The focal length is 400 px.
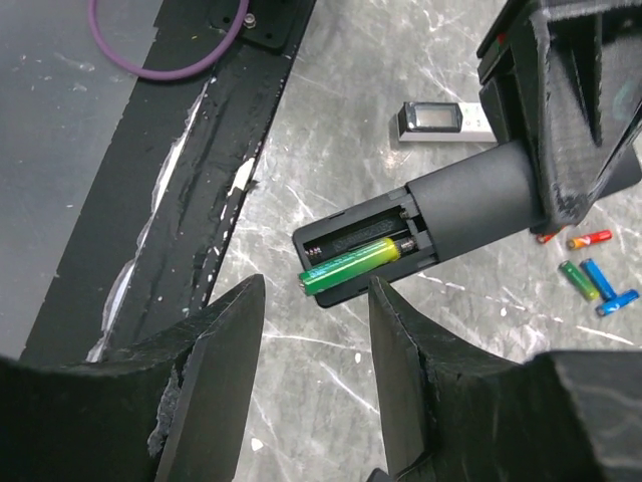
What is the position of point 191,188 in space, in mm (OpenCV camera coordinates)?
(-117, -43, 335)

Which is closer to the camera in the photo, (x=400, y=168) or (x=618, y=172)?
(x=618, y=172)

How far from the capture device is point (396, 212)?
174 millimetres

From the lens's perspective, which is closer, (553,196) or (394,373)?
(394,373)

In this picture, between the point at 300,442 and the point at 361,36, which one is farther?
the point at 361,36

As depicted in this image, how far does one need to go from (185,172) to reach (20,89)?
14.9 cm

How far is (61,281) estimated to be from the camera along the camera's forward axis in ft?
1.007

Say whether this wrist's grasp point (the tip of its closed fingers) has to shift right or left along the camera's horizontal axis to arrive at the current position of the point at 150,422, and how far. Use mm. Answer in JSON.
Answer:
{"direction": "left", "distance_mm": 22}

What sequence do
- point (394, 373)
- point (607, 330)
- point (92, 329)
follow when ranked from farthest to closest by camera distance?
point (607, 330), point (92, 329), point (394, 373)

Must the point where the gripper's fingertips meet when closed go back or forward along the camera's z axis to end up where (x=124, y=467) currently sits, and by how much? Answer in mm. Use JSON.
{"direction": "back", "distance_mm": 91}

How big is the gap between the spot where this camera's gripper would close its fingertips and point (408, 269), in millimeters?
44

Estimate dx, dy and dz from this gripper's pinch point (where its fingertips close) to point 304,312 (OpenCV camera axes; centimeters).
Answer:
(-1.5, 4.4, 18.6)

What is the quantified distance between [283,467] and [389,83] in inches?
13.86

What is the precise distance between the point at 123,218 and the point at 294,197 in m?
0.141

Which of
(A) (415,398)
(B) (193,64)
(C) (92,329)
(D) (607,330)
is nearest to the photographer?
(A) (415,398)

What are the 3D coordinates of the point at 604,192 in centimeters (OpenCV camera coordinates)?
(11.8, -2.0, 16.6)

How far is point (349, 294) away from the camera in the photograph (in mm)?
168

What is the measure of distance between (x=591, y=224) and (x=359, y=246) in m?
0.329

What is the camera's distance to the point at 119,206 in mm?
322

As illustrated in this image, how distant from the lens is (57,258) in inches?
12.18

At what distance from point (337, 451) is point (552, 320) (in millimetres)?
229

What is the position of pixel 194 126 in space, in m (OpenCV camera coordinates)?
(-0.117, -0.098, 0.343)

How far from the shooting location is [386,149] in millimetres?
369

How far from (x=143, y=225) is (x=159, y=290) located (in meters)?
0.055

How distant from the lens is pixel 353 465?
1.058ft

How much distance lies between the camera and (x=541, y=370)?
0.111 feet

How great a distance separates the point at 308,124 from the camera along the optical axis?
1.186ft
